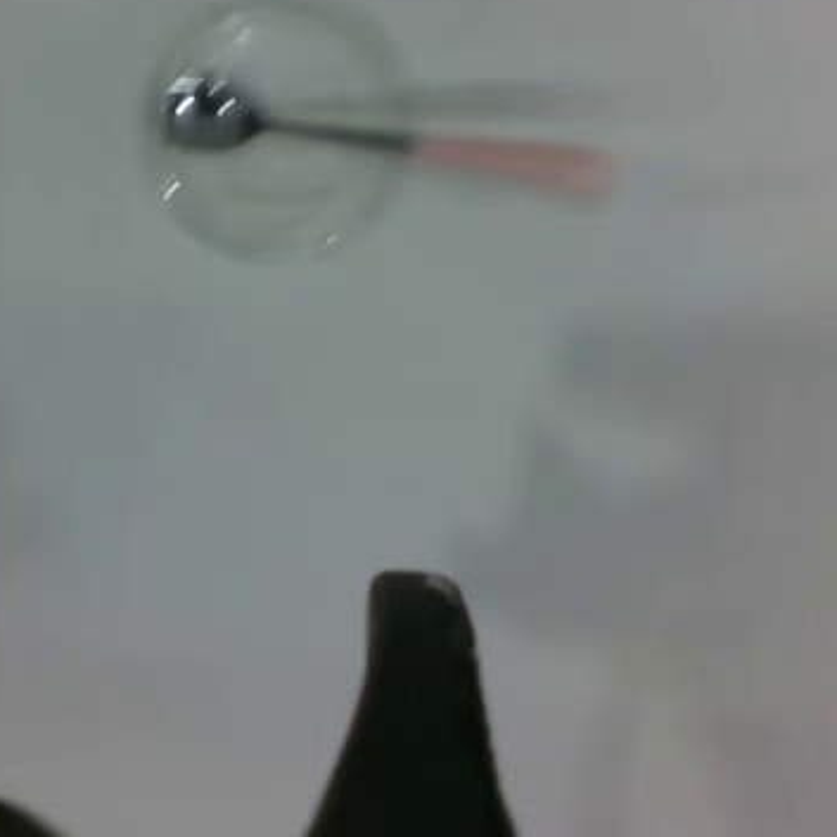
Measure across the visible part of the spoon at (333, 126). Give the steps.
Actual size ≈ 14.7 cm
Opposite edges: (164, 106), (609, 161)
Size in the image = √((609 - 164)² + (161 - 106)²) = 448 px
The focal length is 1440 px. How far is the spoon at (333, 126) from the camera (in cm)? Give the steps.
Depth = focal length × actual size / size in the image = 1440 × 14.7 / 448 = 47.2 cm
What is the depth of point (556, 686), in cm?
45.1
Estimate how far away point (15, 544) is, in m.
0.484
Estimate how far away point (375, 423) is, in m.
0.467
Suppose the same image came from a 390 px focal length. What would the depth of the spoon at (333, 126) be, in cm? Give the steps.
Depth = focal length × actual size / size in the image = 390 × 14.7 / 448 = 12.8 cm
